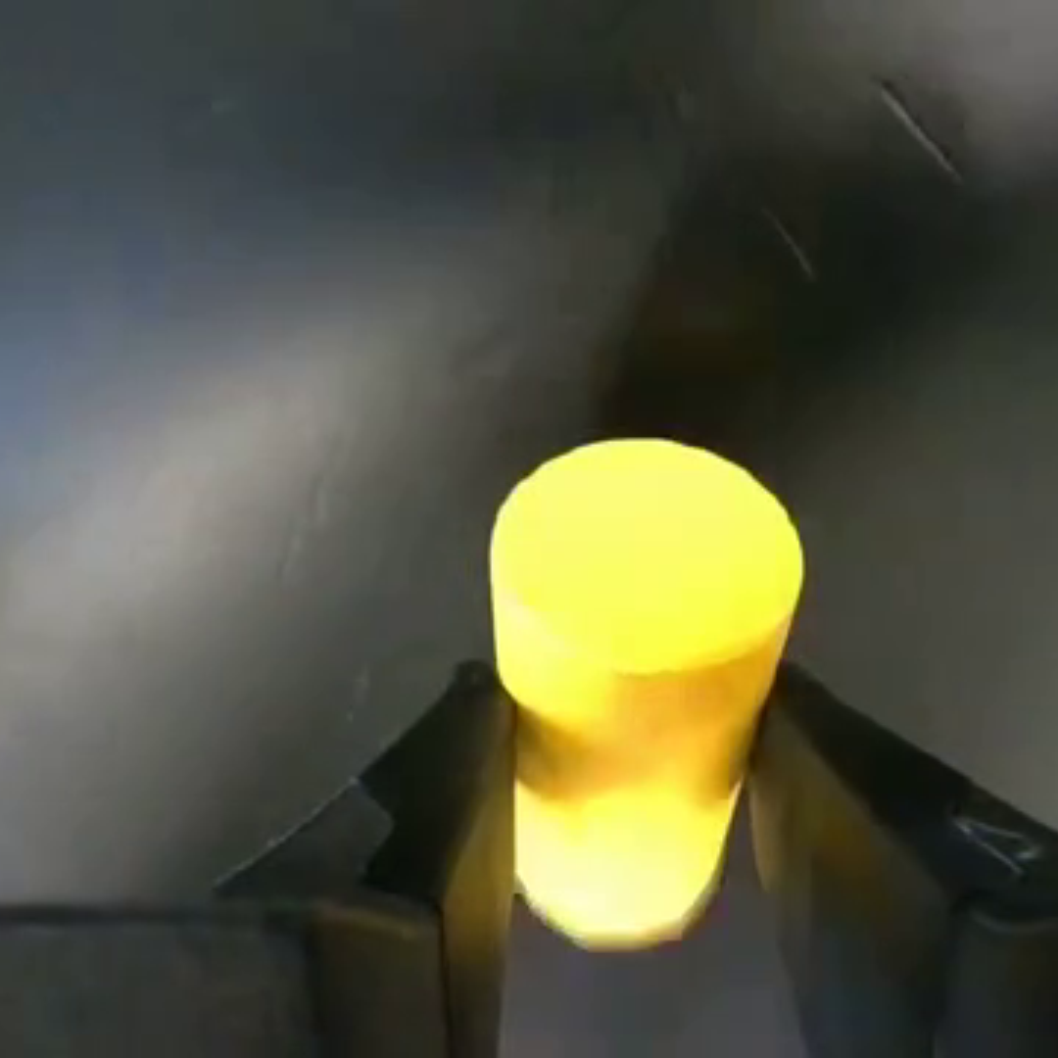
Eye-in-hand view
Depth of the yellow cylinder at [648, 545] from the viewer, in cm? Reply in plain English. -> Along the camera's viewing axis, the yellow cylinder at [648, 545] is 8.9 cm out.
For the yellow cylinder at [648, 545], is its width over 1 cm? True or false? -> true
